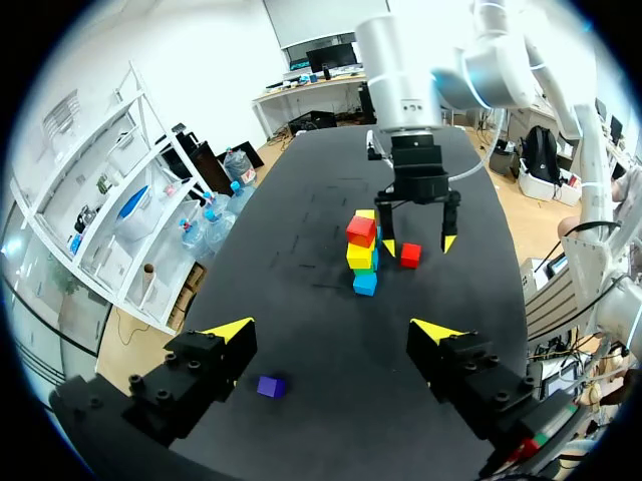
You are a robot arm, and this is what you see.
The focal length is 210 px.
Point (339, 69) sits 2.06 m from the camera.
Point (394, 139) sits 0.25 m from the camera.
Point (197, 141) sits 1.58 m from the camera.
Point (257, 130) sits 2.61 m from the camera.
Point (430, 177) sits 0.22 m from the camera.
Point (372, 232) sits 0.28 m from the camera.
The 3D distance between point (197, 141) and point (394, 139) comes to 2.11 m.
